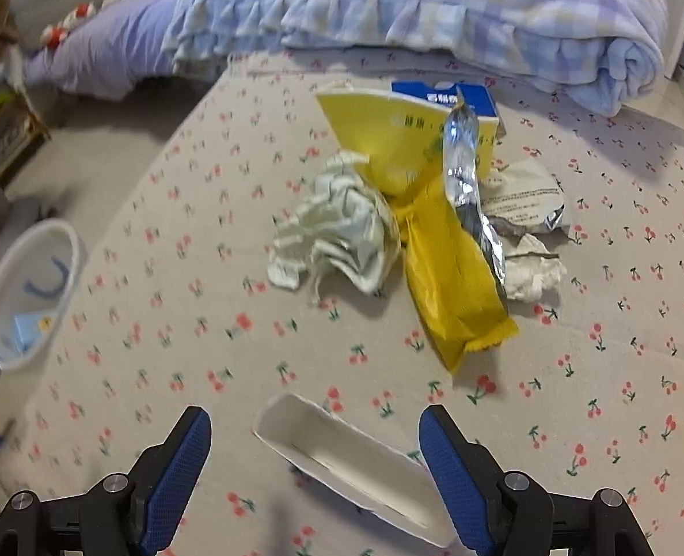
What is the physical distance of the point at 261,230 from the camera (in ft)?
0.831

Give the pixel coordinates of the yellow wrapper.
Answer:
(452, 272)

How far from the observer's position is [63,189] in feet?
2.897

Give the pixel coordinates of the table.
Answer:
(630,352)

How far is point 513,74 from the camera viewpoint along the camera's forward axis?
28.8 centimetres

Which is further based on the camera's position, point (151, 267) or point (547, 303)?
point (151, 267)

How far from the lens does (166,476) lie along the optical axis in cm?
6.9

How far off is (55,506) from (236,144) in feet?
1.037

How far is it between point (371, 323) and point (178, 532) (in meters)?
0.174

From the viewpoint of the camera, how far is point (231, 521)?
0.157 metres

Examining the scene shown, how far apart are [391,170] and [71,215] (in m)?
0.995

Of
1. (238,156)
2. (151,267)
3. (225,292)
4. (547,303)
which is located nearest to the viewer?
(547,303)

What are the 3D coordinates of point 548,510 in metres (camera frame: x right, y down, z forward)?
(0.049, 0.051, 0.058)

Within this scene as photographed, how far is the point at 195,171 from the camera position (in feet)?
0.984

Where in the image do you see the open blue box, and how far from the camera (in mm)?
[477,99], 276 mm

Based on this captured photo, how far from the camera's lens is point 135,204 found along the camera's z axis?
11.51 inches

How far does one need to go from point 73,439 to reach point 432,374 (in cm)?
25.6

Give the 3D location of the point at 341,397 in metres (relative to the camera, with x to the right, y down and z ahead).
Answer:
(0.000, 0.066, 0.189)

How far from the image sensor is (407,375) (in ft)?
0.628

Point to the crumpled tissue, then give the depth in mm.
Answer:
(337, 231), 201 mm

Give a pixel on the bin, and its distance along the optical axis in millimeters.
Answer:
(26,295), 342 millimeters

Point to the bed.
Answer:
(429, 1)

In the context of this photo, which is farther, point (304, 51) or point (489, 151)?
point (304, 51)
